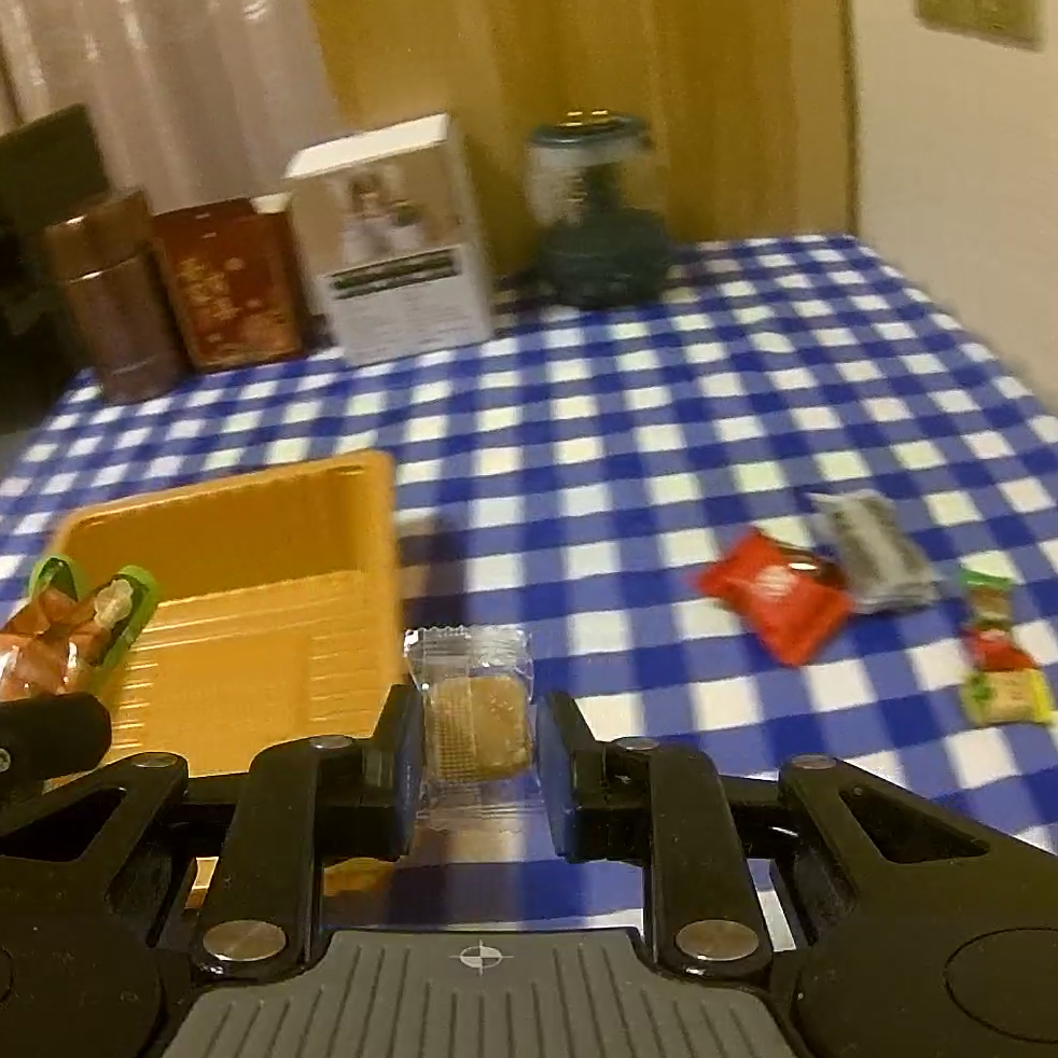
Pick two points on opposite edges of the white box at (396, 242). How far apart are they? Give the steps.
Real size ~ 15.2 cm
Edges: (302, 265), (479, 222)
Size in pixels = sqrt((479 - 302)**2 + (265 - 222)**2) = 182 px
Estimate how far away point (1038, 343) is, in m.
0.47
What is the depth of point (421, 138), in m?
0.59
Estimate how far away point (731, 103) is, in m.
0.68
